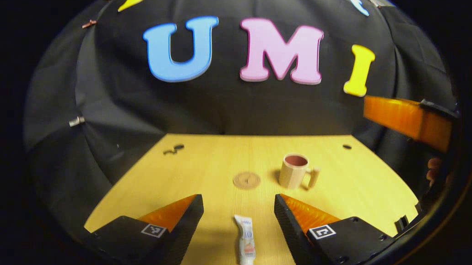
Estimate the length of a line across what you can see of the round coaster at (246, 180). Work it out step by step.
Actual size ≈ 8.6 cm
Opposite edges: (233, 179), (259, 182)
Size in the image = √((259 - 233)² + (182 - 179)²) = 26 px
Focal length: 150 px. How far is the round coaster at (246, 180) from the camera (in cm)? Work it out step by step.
Distance from the camera = focal length × actual size / size in the image = 150 × 8.6 / 26 = 49.6 cm
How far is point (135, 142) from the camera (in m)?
0.62
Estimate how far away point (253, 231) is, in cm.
27.4
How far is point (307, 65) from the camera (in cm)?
50.6
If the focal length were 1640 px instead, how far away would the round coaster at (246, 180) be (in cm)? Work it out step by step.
Distance from the camera = focal length × actual size / size in the image = 1640 × 8.6 / 26 = 542.5 cm
